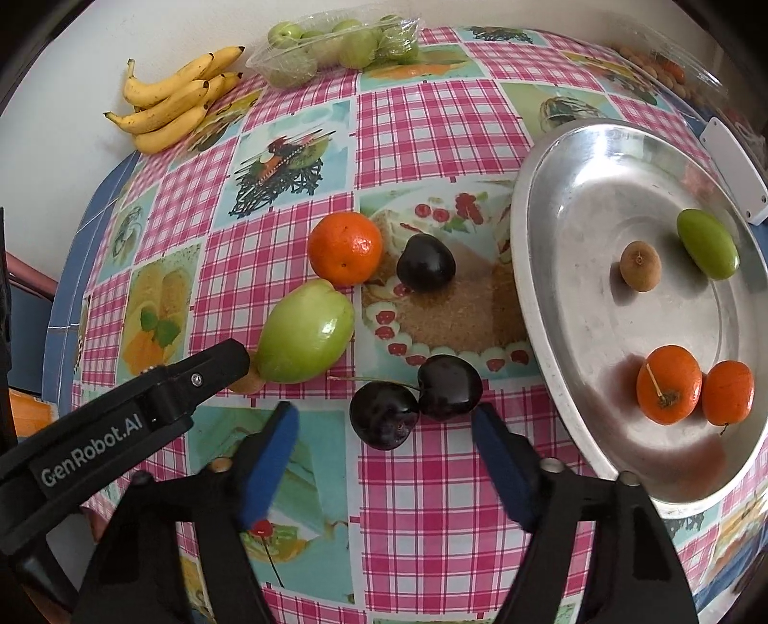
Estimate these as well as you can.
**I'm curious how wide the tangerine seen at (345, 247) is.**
0.036 metres

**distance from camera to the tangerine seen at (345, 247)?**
0.128 metres

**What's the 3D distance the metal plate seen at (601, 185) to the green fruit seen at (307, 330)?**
0.196 metres

